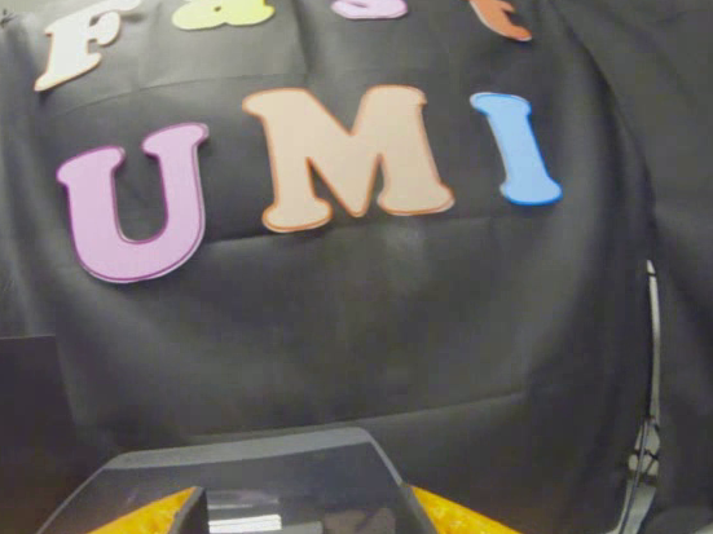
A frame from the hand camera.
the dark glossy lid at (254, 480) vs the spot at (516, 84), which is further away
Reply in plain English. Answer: From the camera's viewpoint, the farther of the dark glossy lid at (254, 480) and the spot at (516, 84) is the spot at (516, 84).
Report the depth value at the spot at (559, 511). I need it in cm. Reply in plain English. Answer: Along the camera's viewing axis, the spot at (559, 511) is 72.7 cm out.
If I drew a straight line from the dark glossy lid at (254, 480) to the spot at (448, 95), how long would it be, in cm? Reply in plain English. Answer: A straight line from the dark glossy lid at (254, 480) to the spot at (448, 95) would be 79.8 cm long.
